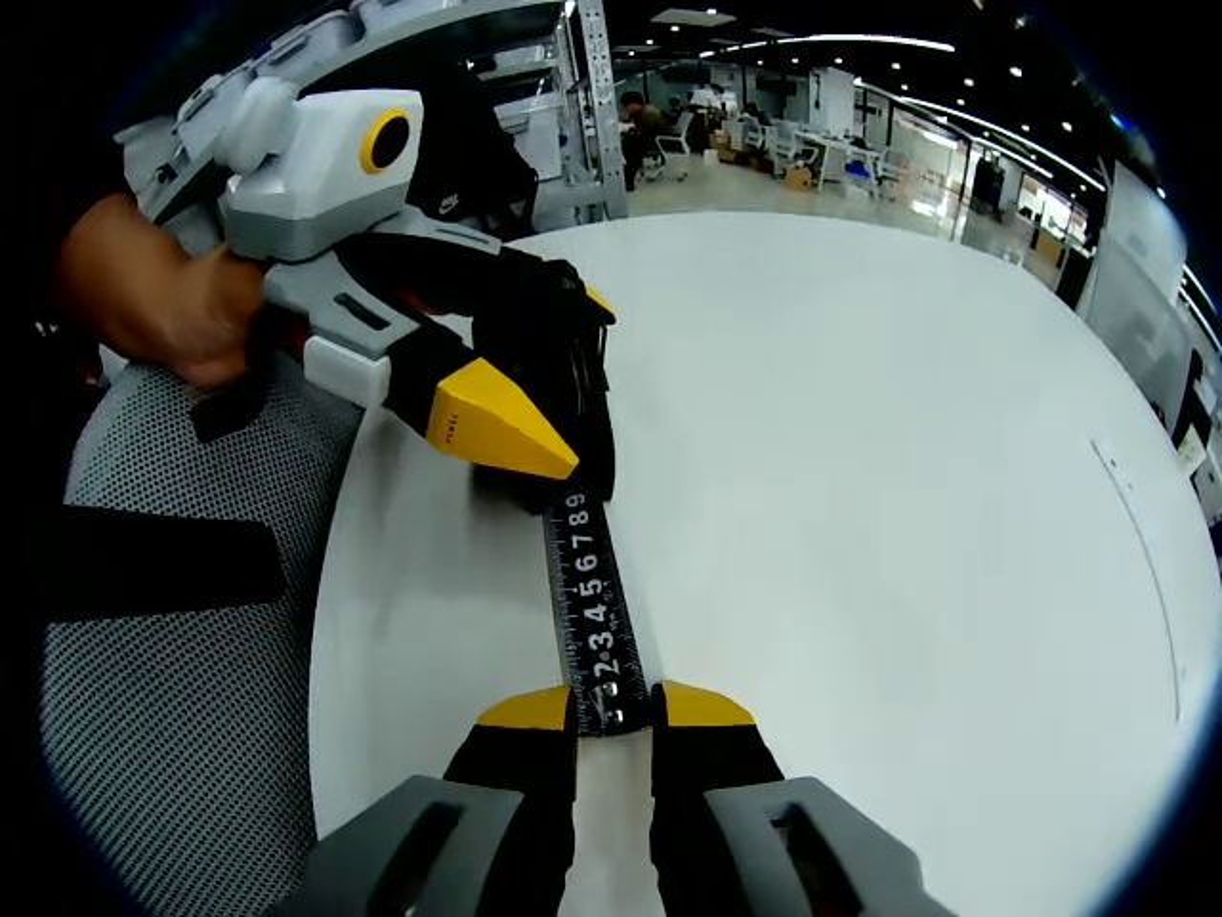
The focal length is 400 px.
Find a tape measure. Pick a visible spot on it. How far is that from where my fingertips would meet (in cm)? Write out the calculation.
Where the fingertips would meet: pixel (626, 671), depth ≈ 12.5 cm
Tape measure: pixel (608, 682), depth ≈ 10.8 cm
Forward = object depth - fingertip depth = 10.8 - 12.5 = -1.7 cm
Right of the fingertips ≈ -0.6 cm
Down from the fingertips ≈ -0.4 cm
Distance = √(forward² + right² + down²) = √((-1.7)² + (-0.6)² + (-0.4)²) = 1.8 cm
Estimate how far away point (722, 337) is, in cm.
23.4
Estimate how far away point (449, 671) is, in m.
0.137
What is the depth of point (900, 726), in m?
0.103
